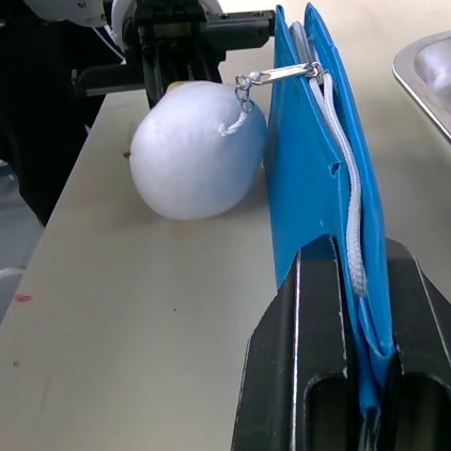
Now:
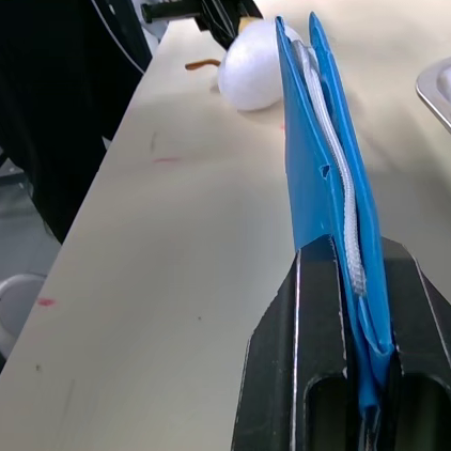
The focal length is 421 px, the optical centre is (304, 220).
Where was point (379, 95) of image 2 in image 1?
[359, 77]
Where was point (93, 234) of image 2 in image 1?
[70, 229]
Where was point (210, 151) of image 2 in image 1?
hidden
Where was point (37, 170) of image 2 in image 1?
[24, 161]
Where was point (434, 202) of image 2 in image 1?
[409, 186]
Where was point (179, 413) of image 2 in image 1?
[153, 406]
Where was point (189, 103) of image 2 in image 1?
hidden
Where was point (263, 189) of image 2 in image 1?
hidden
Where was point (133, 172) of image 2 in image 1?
[110, 164]
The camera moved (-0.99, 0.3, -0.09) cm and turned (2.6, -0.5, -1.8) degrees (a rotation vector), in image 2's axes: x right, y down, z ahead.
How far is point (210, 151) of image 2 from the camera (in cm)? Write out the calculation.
In image 1: hidden, so can't triangulate
Depth ≈ 26.5 cm
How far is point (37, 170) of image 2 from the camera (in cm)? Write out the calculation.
In image 1: (24, 161)
Lens distortion: small
Without the rotation = (24, 161) rotated by (-2.6, 0.5, 1.8) degrees = (33, 172)
Disparity in x = 33 − 37 = -4 px, too small to triangulate
Depth ≈ 80.8 cm
